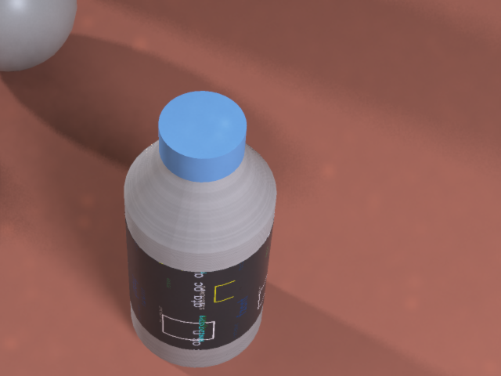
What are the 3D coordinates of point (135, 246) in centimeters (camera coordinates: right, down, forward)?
(-4.2, 2.1, 41.7)

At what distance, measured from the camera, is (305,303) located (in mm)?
488

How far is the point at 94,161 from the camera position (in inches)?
20.77

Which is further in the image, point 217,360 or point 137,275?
point 217,360

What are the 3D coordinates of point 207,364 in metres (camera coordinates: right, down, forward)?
(-0.018, 0.072, 0.466)

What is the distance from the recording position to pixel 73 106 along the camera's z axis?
0.547m

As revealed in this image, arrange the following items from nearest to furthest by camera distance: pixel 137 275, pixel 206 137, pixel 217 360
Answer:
pixel 206 137, pixel 137 275, pixel 217 360

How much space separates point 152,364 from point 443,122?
191 mm

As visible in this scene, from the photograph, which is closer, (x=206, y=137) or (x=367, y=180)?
(x=206, y=137)

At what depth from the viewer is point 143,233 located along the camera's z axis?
1.323 ft

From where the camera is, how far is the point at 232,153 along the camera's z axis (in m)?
0.381

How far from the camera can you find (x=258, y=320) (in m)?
0.470

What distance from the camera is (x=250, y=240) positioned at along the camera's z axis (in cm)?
40.4

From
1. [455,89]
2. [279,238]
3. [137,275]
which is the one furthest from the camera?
[455,89]

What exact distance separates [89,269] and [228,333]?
78mm

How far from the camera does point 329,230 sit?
20.13 inches

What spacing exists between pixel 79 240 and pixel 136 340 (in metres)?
0.056

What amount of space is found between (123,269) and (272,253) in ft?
0.216

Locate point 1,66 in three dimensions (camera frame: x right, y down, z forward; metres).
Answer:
(-0.117, -0.057, 0.530)

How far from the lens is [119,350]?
469 mm

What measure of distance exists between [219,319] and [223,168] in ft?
0.258

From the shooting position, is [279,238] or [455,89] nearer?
[279,238]
